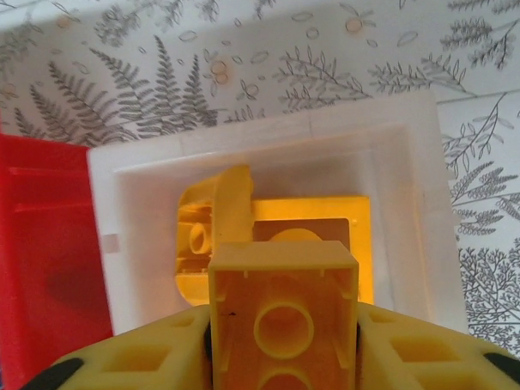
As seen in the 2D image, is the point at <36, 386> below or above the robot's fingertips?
below
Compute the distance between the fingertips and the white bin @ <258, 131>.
roughly 2.3 inches
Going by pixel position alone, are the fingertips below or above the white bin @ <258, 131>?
below
